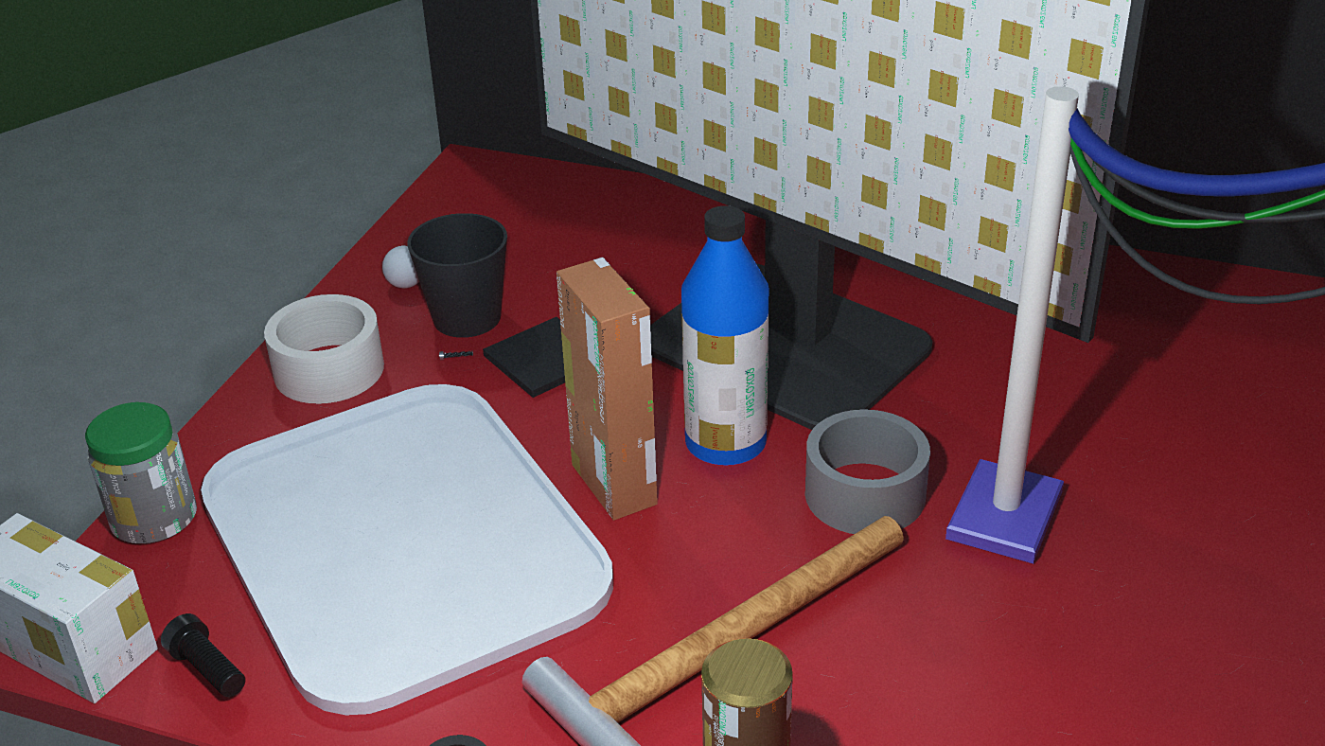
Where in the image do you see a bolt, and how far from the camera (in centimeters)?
(202, 653), 108.9 centimeters

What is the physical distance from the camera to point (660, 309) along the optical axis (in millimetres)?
1452

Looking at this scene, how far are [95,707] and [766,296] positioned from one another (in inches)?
22.13

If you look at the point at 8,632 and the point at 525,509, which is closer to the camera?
the point at 8,632

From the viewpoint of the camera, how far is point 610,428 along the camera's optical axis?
1168 mm

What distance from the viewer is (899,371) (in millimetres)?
1349

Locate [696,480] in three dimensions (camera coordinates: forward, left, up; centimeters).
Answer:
(125.8, -2.7, -8.6)

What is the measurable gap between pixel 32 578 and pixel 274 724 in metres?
0.193

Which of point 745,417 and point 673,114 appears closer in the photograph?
point 745,417

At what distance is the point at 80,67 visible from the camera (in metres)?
3.385

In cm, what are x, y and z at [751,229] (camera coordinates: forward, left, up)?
(155.9, -8.8, 14.2)

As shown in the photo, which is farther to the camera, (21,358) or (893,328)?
(21,358)

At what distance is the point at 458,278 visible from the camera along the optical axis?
137.4 centimetres

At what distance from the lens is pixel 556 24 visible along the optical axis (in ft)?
4.525

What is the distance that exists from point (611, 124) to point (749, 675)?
2.073ft

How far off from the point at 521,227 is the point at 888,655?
0.655 meters

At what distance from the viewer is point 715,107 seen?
1.306 m

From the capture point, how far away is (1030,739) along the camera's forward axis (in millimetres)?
1039
